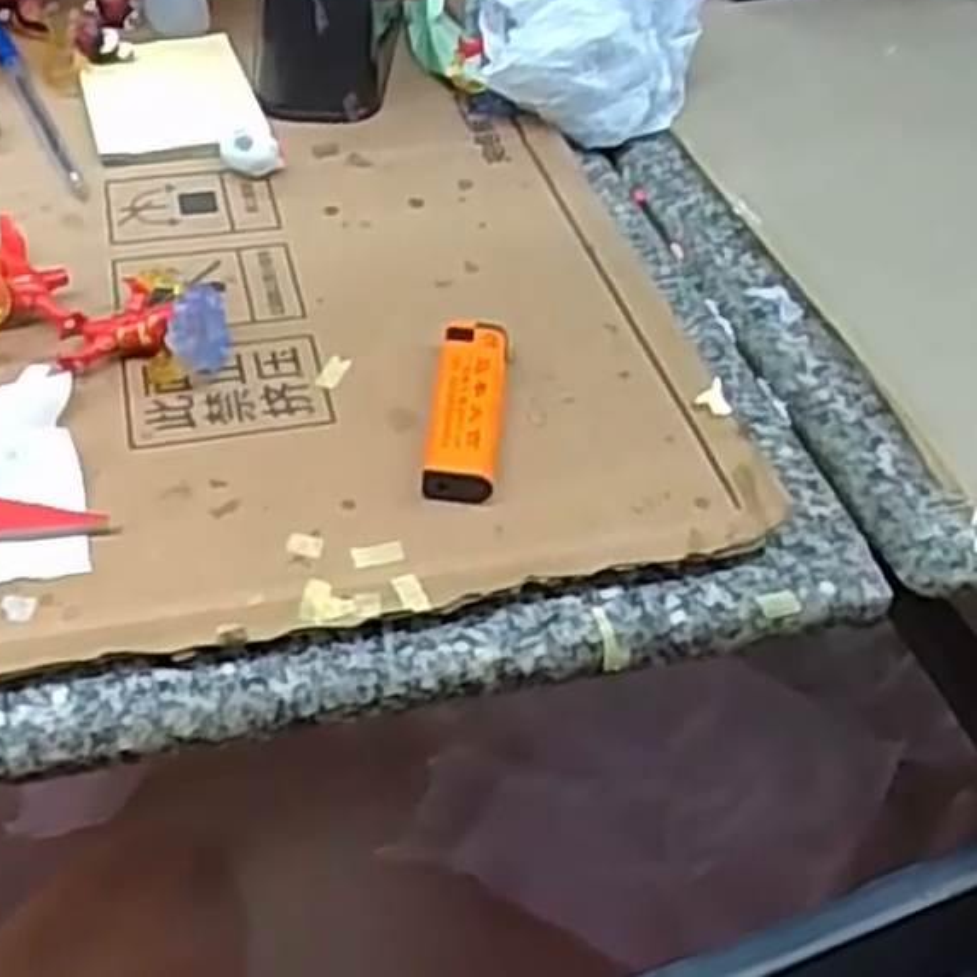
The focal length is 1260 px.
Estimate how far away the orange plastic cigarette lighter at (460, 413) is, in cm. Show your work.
Edge pixels: (478, 321), (455, 503)
Physical size ≈ 6.2 cm
Apparent size = sqrt((478 - 455)^2 + (503 - 321)^2) = 183 px
Distance from the camera = focal length * physical size / apparent size = 1260 * 6.2 / 183 = 42.7 cm
